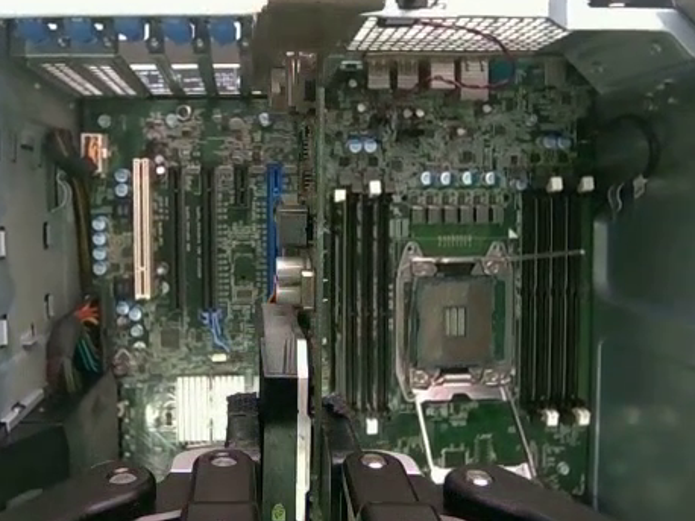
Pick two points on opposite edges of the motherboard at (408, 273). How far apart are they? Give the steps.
Physical size ≈ 31.7 cm
Edges: (91, 269), (587, 276)
Apparent size = √((587 - 91)² + (276 - 269)²) = 496 px
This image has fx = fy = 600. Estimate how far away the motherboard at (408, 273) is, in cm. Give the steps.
Depth = focal length × physical size / apparent size = 600 × 31.7 / 496 = 38.3 cm
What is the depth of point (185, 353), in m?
0.378
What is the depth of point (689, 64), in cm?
25.7
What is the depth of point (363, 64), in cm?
35.7
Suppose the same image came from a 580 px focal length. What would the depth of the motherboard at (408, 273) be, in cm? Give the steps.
Depth = focal length × physical size / apparent size = 580 × 31.7 / 496 = 37.1 cm
